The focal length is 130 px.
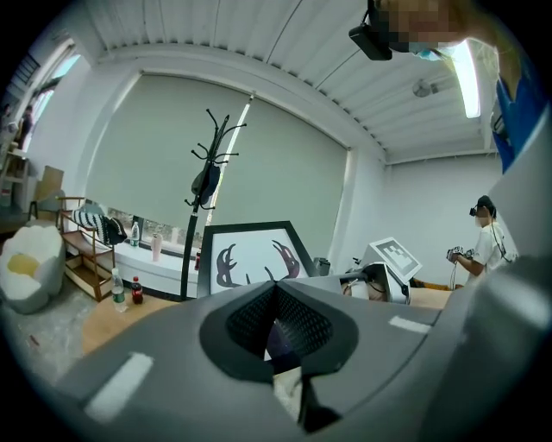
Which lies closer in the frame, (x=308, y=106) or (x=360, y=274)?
(x=360, y=274)

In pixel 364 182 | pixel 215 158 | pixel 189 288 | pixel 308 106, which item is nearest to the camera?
pixel 215 158

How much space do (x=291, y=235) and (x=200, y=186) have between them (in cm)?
83.9

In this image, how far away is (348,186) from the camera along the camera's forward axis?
1.99m

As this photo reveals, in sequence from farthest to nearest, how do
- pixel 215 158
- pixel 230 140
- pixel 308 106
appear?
1. pixel 308 106
2. pixel 230 140
3. pixel 215 158

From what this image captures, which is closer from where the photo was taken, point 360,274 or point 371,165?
point 360,274

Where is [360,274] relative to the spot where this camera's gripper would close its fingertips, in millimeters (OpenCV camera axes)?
(87, 12, 13)

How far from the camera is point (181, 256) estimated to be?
1312 millimetres

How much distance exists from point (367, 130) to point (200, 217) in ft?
9.81

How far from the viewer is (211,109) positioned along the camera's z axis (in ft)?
4.04

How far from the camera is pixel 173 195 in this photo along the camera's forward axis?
1.18 m

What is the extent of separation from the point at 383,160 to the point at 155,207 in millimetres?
3855

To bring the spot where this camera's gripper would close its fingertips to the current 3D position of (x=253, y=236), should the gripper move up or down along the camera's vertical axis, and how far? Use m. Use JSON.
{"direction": "up", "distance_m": 0.021}

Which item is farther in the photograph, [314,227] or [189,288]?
[314,227]

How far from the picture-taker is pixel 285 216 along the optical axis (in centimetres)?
167.8

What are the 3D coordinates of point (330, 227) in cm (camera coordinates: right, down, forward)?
(88.8, 18.5, 200.2)

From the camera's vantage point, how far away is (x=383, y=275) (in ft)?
0.35

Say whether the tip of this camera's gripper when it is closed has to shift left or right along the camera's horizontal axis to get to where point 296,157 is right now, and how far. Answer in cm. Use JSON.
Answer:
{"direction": "right", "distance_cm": 27.3}

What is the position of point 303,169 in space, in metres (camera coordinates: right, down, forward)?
(0.382, -0.651, 1.740)

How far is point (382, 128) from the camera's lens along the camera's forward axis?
1.59 m

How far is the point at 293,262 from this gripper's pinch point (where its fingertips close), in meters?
0.07

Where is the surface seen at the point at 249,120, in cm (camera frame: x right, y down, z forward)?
(-33.2, -121.8, 142.0)

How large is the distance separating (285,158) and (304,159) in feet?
0.99

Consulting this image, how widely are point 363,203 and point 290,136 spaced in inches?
63.71

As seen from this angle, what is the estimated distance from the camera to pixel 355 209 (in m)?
1.91

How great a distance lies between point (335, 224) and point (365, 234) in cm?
63.9

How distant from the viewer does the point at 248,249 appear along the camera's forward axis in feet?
0.60
